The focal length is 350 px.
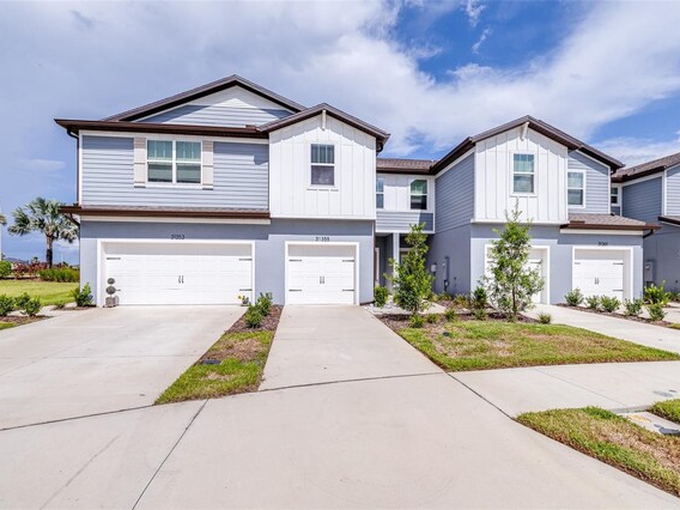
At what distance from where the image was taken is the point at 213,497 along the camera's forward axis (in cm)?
246

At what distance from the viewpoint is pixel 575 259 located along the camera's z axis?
13182mm

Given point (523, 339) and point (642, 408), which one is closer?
point (642, 408)

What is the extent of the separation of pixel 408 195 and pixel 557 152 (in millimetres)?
5790

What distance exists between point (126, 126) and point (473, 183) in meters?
12.0

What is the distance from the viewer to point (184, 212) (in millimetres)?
11229

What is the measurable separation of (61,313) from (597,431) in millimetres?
12632

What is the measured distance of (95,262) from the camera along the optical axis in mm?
11271

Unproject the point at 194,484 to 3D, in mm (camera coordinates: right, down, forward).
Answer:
(-1100, 1731, 2604)

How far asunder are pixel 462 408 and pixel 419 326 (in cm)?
454

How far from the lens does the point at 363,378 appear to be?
4894mm

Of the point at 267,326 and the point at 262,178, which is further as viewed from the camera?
the point at 262,178

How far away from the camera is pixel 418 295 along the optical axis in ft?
29.6

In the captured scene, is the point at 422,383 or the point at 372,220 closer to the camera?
the point at 422,383

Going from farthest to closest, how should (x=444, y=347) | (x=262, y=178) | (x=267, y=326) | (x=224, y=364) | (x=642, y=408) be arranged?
(x=262, y=178) > (x=267, y=326) > (x=444, y=347) > (x=224, y=364) > (x=642, y=408)

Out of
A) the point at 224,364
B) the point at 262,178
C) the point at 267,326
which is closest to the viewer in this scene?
the point at 224,364

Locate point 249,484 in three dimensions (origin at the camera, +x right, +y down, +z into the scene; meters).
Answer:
(-0.68, 1.73, 2.61)

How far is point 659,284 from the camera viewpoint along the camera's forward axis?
15.4 metres

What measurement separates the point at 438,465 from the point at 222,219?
1044 cm

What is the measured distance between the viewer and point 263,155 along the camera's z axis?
12120 millimetres

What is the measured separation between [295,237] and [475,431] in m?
9.34

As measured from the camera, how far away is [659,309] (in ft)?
30.7

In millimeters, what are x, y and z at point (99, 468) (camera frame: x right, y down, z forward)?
(-1938, 1723, 2776)
